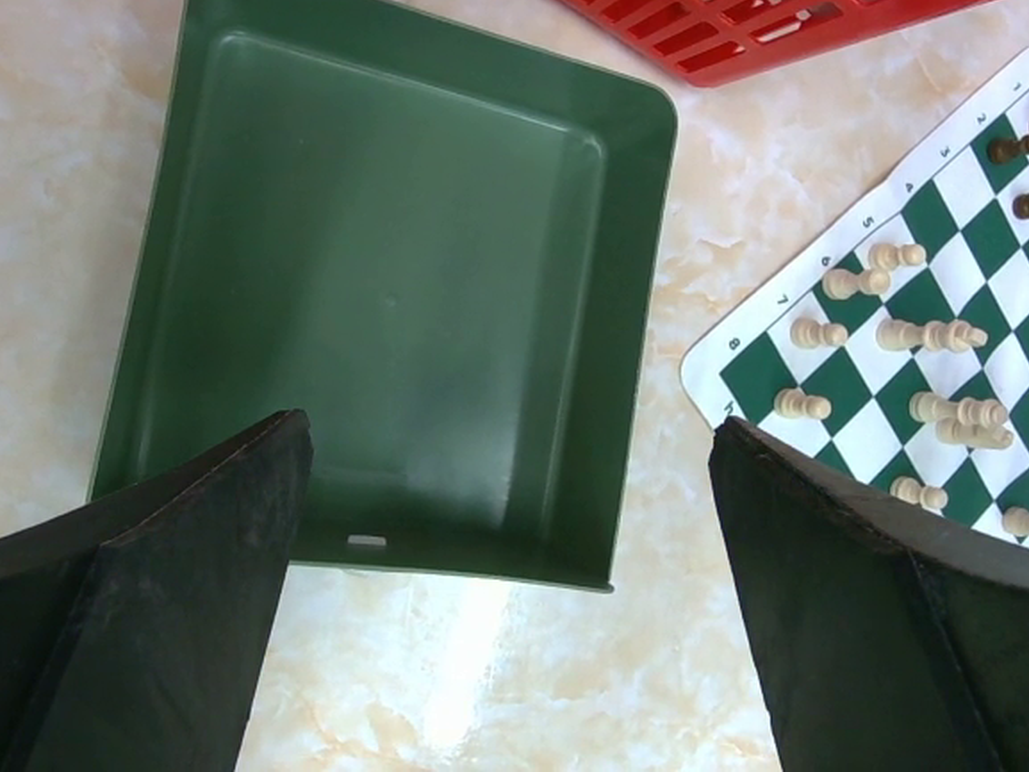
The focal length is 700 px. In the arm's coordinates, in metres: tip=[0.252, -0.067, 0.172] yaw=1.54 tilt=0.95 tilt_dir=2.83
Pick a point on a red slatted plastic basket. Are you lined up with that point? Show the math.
Red slatted plastic basket: pixel (799, 0)
Spot straight below the gripper: (376, 401)
Offset right in the image ≈ 0.129 m
Offset up in the image ≈ 0.143 m
Image right, in the arm's axes = (cos(yaw), sin(yaw)) = (cos(1.54), sin(1.54)) = (0.031, 1.000)
Image up, in the arm's axes = (-sin(yaw), cos(yaw)) = (-1.000, 0.031)
Move = offset right × image right + offset up × image up = 0.129 × (0.031, 1.000) + 0.143 × (-1.000, 0.031) = (-0.139, 0.133) m
Goal = tip + move = (0.252, -0.067) + (-0.139, 0.133) = (0.113, 0.066) m
Distance to move = √((-0.139)² + 0.133²) = 0.192 m
Lined up (within 0.02 m)? 0.192 ≥ 0.02, so no
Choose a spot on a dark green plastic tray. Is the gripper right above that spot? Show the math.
Dark green plastic tray: pixel (403, 227)
Spot straight below the gripper: (376, 401)
Offset right in the image ≈ 0.012 m
Offset up in the image ≈ 0.075 m
Image right, in the arm's axes = (cos(yaw), sin(yaw)) = (cos(1.54), sin(1.54)) = (0.031, 1.000)
Image up, in the arm's axes = (-sin(yaw), cos(yaw)) = (-1.000, 0.031)
Move = offset right × image right + offset up × image up = 0.012 × (0.031, 1.000) + 0.075 × (-1.000, 0.031) = (-0.075, 0.014) m
Goal = tip + move = (0.252, -0.067) + (-0.075, 0.014) = (0.177, -0.053) m
Distance to move = √((-0.075)² + 0.014²) = 0.076 m
Lined up (within 0.02 m)? 0.076 ≥ 0.02, so no
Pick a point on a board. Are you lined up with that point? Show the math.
Board: pixel (946, 200)
Spot straight below the gripper: (376, 401)
Offset right in the image ≈ 0.330 m
Offset up in the image ≈ 0.110 m
Image right, in the arm's axes = (cos(yaw), sin(yaw)) = (cos(1.54), sin(1.54)) = (0.031, 1.000)
Image up, in the arm's axes = (-sin(yaw), cos(yaw)) = (-1.000, 0.031)
Move = offset right × image right + offset up × image up = 0.330 × (0.031, 1.000) + 0.110 × (-1.000, 0.031) = (-0.100, 0.333) m
Goal = tip + move = (0.252, -0.067) + (-0.100, 0.333) = (0.152, 0.266) m
Distance to move = √((-0.100)² + 0.333²) = 0.348 m
Lined up (within 0.02 m)? 0.348 ≥ 0.02, so no
